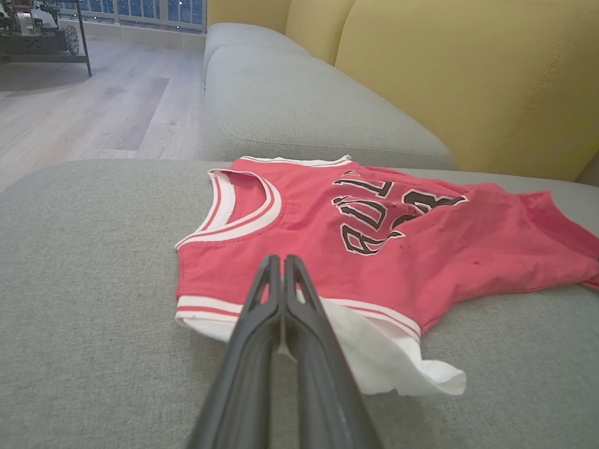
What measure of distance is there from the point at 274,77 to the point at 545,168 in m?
0.726

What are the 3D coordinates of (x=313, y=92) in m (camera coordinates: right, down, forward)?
(0.036, -0.348, 0.799)

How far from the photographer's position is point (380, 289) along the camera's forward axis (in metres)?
0.225

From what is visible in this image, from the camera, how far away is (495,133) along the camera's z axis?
69.0 centimetres

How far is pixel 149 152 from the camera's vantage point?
112.0 cm

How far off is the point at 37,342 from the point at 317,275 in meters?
0.185

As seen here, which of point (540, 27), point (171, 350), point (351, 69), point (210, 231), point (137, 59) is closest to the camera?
point (171, 350)

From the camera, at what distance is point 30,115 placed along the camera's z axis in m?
1.193

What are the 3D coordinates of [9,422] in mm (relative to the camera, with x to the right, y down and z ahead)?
(-151, 104, 143)

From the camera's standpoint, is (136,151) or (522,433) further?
(136,151)

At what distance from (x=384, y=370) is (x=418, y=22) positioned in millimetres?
1078

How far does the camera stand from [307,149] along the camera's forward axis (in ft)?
2.000

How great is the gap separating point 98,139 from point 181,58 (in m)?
1.623

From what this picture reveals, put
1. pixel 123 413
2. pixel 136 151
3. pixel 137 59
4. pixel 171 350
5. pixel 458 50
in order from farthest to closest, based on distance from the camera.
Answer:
pixel 137 59 > pixel 136 151 > pixel 458 50 > pixel 171 350 > pixel 123 413

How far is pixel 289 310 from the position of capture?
3.07 inches

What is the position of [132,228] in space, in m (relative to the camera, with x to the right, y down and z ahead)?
(-0.151, 0.004, 0.266)

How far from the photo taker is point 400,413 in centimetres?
18.5

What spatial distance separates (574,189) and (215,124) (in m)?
0.676

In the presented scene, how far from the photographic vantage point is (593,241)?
1.026 ft

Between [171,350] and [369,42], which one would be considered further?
[369,42]

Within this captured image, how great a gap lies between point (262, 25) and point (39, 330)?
2.578m

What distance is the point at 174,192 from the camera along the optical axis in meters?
0.324

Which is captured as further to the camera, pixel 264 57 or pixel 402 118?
pixel 264 57
